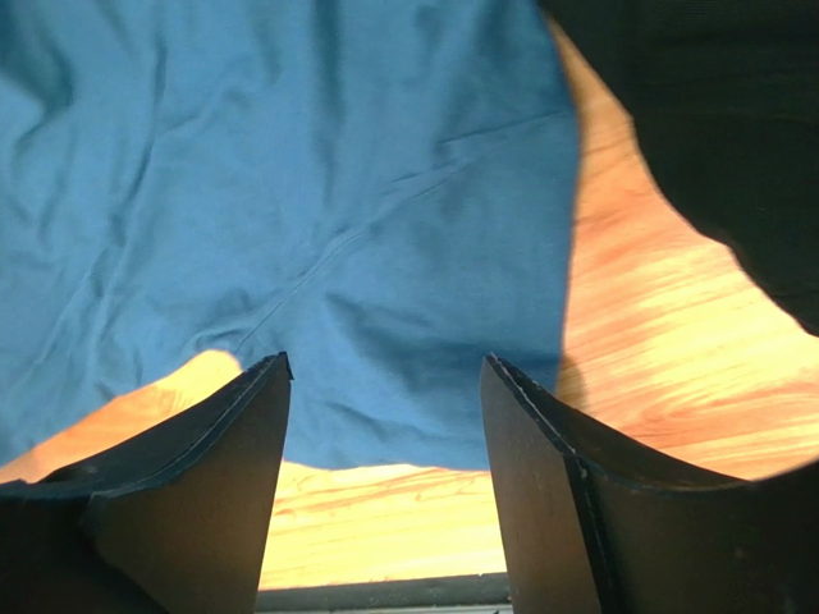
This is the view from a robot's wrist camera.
<question>how far ahead along the gripper direction is the black cloth at 776,90
A) 1.8 inches
B) 1.2 inches
C) 2.6 inches
D) 0.9 inches</question>
<answer>C) 2.6 inches</answer>
<question>Determine the left-right offset of the black cloth at 776,90 from the fingertips.
A) left: 4.4 inches
B) right: 4.4 inches</question>
<answer>B) right: 4.4 inches</answer>
